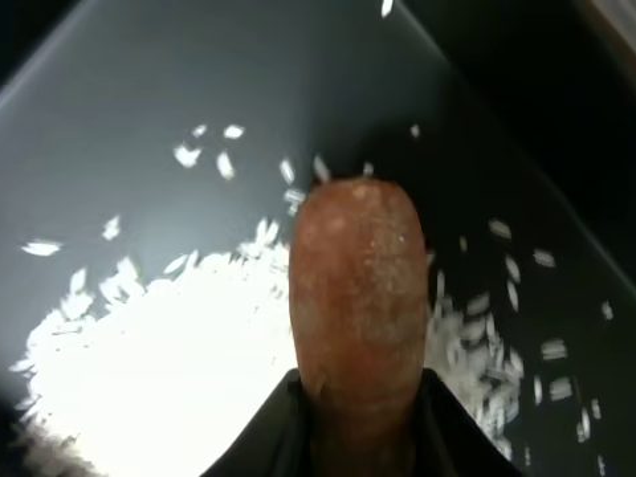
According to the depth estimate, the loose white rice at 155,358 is 12.8 cm from the camera.
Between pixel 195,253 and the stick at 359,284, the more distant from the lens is pixel 195,253.
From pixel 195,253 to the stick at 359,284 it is 6.4 cm.
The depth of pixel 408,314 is 7.3 cm.
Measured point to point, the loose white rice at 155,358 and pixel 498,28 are 12.8 cm apart.
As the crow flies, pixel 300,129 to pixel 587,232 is 8.5 cm.
